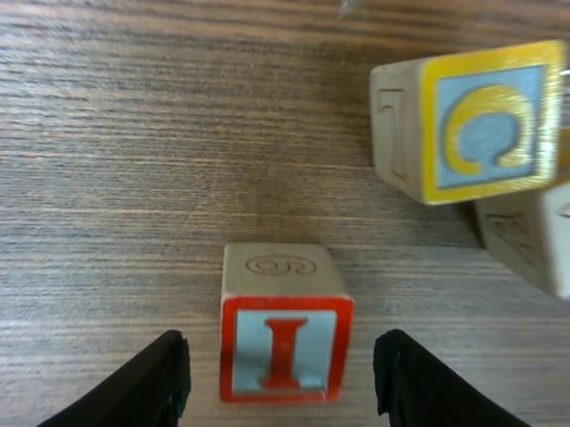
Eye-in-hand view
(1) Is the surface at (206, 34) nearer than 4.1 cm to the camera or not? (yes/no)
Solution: no
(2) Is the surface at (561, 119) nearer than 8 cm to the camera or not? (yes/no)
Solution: no
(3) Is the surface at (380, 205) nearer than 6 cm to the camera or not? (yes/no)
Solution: no
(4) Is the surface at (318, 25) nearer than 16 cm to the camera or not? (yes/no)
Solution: yes
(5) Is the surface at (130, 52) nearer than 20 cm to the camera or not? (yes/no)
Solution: yes
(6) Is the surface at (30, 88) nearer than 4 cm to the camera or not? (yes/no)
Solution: no
